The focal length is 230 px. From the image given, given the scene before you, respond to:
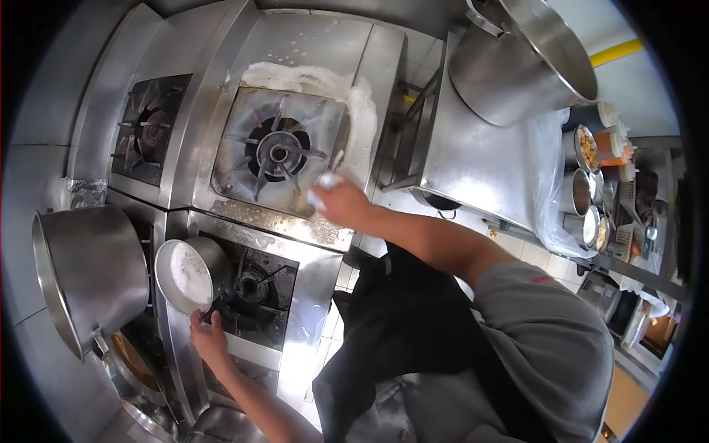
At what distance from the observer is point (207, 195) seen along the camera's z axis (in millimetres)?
527

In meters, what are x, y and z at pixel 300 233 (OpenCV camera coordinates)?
(-0.110, 0.013, 0.541)

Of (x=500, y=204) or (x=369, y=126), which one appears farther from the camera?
(x=369, y=126)

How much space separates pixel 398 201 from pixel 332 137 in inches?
30.11

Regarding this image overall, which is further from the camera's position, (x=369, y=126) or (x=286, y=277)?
(x=286, y=277)

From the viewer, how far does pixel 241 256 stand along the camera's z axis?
0.548 m

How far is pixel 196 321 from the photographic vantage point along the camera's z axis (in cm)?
40.0

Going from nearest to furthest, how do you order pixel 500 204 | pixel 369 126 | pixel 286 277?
pixel 500 204, pixel 369 126, pixel 286 277

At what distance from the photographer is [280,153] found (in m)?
0.602

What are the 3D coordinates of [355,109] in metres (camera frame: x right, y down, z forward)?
(0.023, -0.285, 0.496)

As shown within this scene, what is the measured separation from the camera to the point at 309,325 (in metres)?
0.578

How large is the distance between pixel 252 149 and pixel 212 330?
46.8cm

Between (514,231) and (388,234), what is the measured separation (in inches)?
34.54

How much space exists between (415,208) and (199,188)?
3.373 ft

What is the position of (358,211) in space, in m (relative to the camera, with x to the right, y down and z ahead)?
(0.023, -0.032, 0.435)

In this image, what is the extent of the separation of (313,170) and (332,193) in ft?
0.385

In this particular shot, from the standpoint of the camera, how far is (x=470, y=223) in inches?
48.56

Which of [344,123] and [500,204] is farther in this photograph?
[344,123]

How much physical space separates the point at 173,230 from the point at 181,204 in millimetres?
80

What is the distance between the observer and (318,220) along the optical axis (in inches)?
21.36

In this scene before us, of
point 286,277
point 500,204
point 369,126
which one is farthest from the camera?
point 286,277

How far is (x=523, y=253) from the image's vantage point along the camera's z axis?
1.126 meters

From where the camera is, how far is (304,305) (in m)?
0.572
